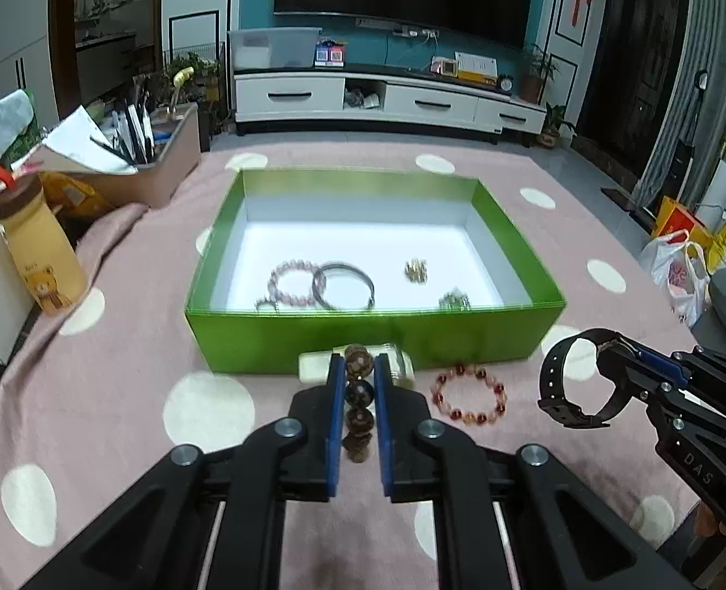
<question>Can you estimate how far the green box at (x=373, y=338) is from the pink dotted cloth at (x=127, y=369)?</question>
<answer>20.6 cm</answer>
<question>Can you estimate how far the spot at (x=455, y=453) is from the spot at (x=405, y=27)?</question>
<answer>227.7 cm</answer>
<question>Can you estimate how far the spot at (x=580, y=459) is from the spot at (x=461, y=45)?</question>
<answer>237.3 cm</answer>
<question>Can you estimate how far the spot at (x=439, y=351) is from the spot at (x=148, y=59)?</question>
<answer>397.8 cm</answer>
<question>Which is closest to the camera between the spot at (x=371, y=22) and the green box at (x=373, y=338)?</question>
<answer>the green box at (x=373, y=338)</answer>
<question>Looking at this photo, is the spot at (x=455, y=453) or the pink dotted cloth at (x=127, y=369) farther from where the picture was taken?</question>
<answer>the pink dotted cloth at (x=127, y=369)</answer>
